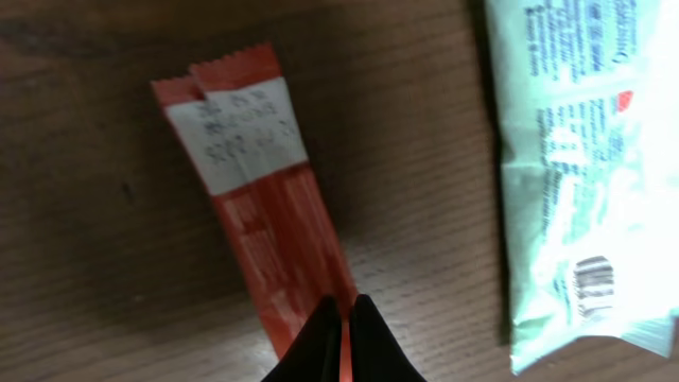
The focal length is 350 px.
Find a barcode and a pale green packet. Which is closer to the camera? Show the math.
Barcode: pixel (595, 287), depth ≈ 10.8 cm
Pale green packet: pixel (584, 72), depth ≈ 8.7 cm
Depths: 8.7 < 10.8
Answer: pale green packet
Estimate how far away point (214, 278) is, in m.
0.102
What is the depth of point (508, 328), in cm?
12.3
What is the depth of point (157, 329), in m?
0.101
